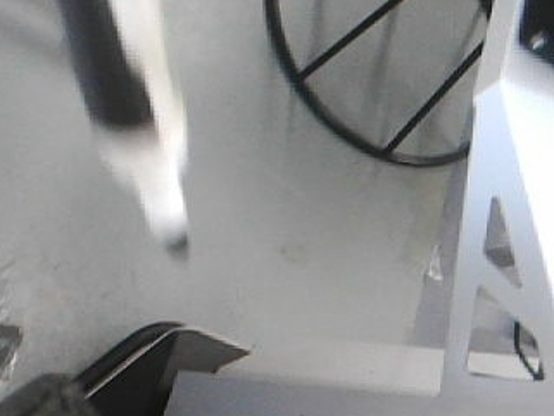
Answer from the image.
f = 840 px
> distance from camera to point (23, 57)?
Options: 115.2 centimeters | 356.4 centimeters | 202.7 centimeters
115.2 centimeters
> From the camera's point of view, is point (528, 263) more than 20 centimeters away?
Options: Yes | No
Yes
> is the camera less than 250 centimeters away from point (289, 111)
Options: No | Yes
Yes
